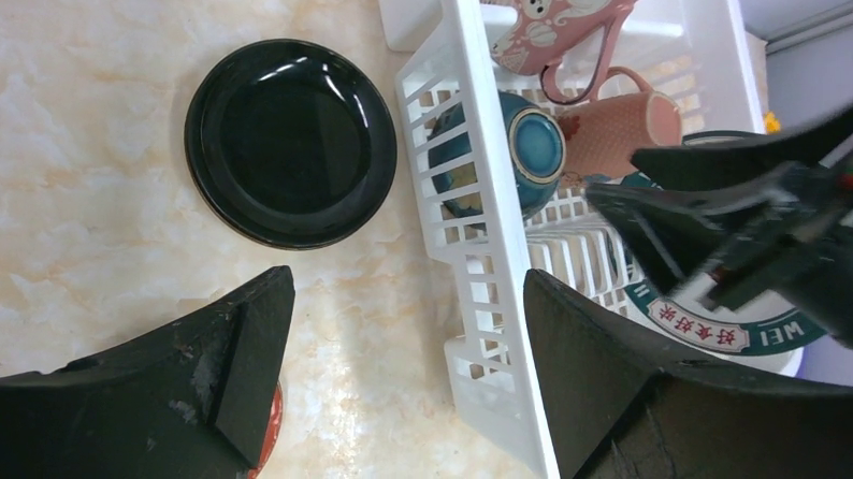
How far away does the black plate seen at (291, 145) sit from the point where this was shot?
34.2 centimetres.
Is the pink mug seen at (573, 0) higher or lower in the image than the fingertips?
Higher.
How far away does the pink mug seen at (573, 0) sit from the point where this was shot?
32.7 centimetres.
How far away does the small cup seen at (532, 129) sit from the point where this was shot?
36.7 centimetres.
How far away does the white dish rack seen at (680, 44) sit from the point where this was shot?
44.7 centimetres.
